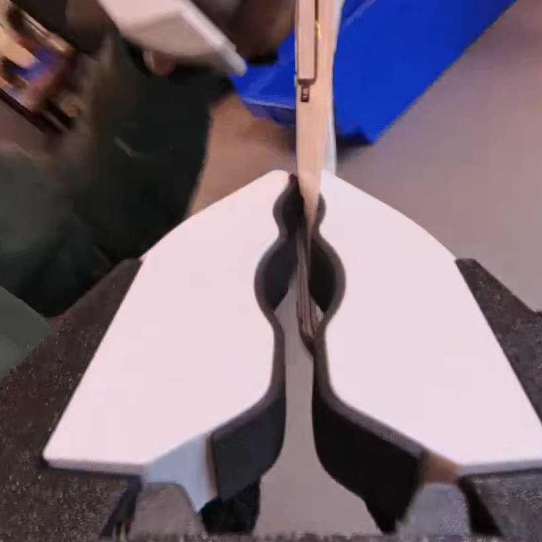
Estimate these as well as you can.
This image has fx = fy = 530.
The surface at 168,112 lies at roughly 36.0 centimetres from the camera.
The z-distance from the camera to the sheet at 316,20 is 10.4 centimetres.
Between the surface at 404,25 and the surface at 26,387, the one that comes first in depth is the surface at 26,387.
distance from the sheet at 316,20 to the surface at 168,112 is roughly 27.4 centimetres
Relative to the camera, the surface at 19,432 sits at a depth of 7.2 centimetres.
